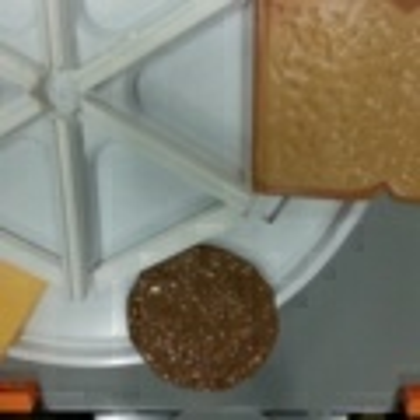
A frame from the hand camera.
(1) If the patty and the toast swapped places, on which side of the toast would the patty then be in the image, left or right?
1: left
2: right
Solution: 2
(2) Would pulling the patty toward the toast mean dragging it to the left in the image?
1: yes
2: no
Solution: 2
